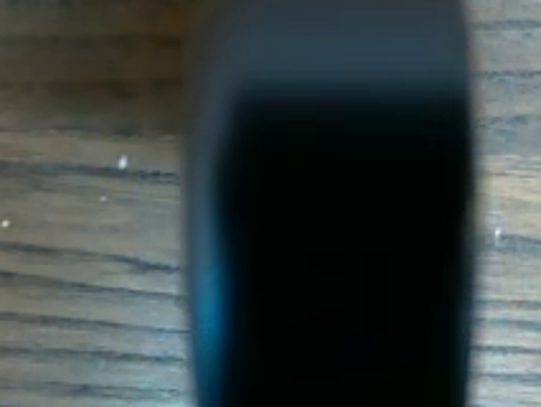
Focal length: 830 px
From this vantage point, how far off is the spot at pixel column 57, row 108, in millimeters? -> about 116 millimeters
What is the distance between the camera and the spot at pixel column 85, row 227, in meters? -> about 0.123 meters
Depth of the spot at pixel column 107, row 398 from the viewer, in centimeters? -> about 13.4 centimeters
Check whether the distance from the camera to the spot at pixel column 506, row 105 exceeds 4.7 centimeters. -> yes
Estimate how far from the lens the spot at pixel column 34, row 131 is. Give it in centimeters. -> about 11.7 centimeters
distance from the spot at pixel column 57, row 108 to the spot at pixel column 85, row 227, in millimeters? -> about 18 millimeters
